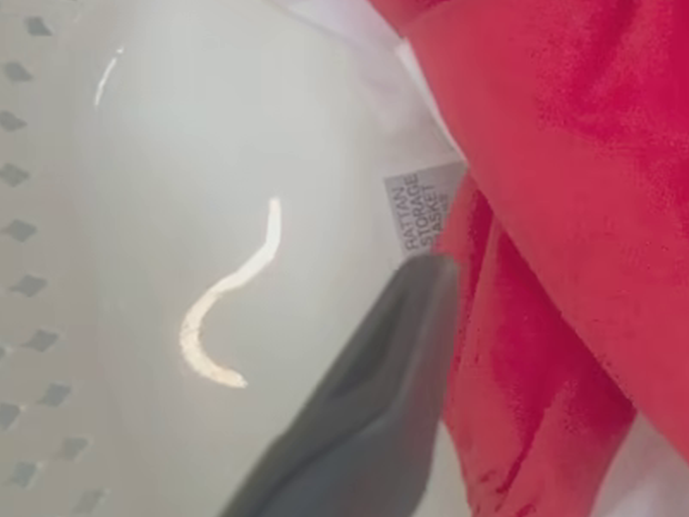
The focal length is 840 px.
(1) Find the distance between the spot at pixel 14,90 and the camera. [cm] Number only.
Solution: 24.5
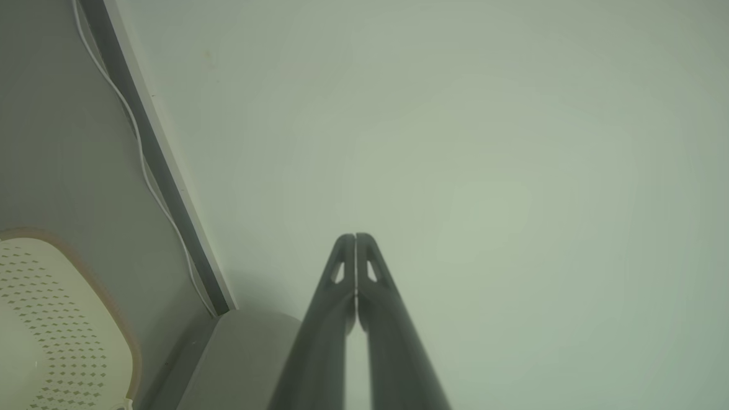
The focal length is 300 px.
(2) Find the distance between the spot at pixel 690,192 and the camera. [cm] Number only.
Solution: 65.0
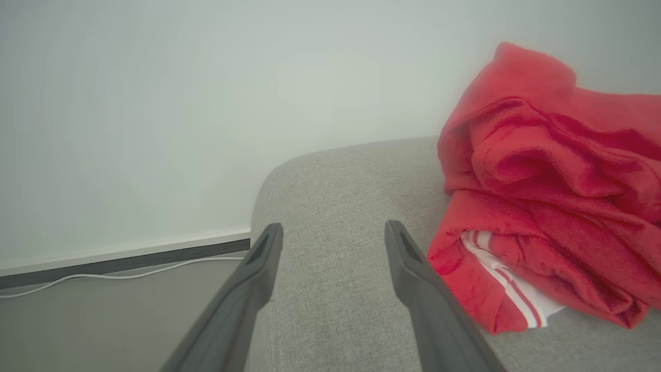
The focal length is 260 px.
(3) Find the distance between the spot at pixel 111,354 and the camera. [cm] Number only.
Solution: 48.5
